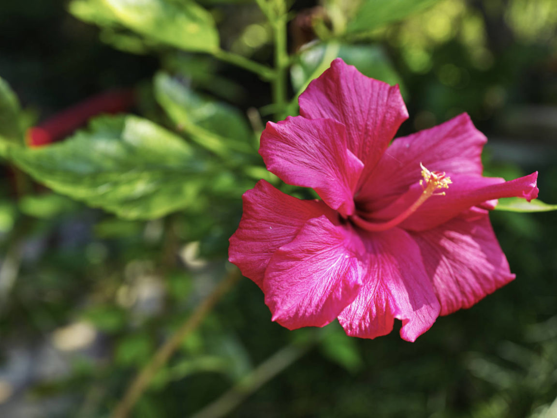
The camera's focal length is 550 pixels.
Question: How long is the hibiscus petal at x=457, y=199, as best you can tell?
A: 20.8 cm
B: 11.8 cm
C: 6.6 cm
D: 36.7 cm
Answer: C

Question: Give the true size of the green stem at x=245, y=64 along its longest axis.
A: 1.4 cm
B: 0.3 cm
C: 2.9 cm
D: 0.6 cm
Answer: C

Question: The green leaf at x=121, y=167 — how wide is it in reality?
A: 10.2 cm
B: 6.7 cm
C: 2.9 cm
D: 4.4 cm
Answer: D

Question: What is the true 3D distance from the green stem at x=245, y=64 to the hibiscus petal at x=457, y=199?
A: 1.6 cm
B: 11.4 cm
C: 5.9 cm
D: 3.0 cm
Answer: B

